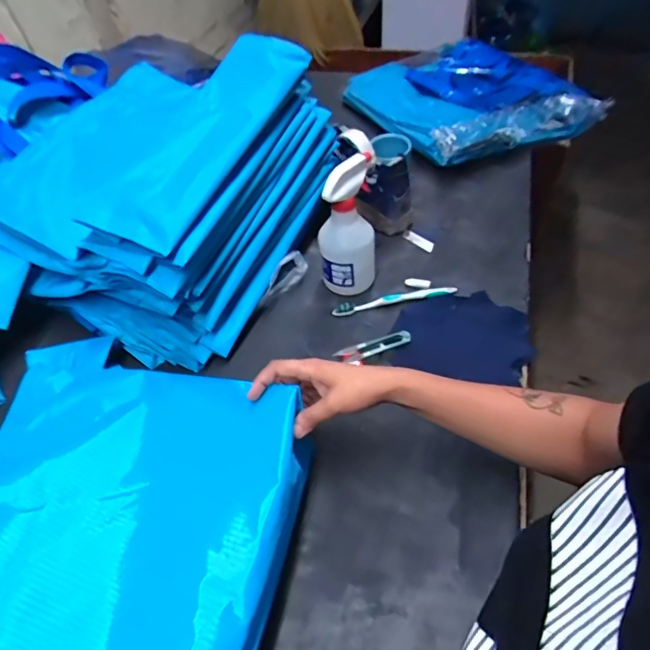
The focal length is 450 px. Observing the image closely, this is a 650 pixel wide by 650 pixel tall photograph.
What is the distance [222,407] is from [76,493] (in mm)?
156

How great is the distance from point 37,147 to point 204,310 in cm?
35.1

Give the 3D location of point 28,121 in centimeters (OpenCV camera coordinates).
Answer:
(-44.4, -30.5, 68.0)

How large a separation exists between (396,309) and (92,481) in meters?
0.424

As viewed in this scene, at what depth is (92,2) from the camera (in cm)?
125.2

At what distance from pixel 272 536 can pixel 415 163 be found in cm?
68.9

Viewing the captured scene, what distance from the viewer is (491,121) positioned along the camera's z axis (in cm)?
83.9

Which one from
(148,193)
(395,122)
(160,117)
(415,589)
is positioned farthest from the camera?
(395,122)

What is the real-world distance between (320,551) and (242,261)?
0.379 meters

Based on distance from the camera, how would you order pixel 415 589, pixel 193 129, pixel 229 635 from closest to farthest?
1. pixel 229 635
2. pixel 415 589
3. pixel 193 129

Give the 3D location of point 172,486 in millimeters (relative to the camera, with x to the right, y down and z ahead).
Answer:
(-150, 159, 445)

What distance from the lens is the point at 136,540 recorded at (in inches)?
16.34

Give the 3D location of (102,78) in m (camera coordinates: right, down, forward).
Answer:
(-0.375, -0.415, 0.763)

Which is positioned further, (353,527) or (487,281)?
(487,281)

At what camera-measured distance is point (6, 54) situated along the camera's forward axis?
0.710 m

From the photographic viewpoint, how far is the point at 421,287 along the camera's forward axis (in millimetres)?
664

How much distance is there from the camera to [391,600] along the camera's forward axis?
420mm

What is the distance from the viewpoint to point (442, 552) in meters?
0.442

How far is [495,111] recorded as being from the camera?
0.863 metres

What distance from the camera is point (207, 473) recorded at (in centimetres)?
45.0

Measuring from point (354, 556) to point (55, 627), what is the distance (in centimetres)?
25.7

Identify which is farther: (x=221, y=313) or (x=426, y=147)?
(x=426, y=147)

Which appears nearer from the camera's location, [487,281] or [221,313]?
[221,313]
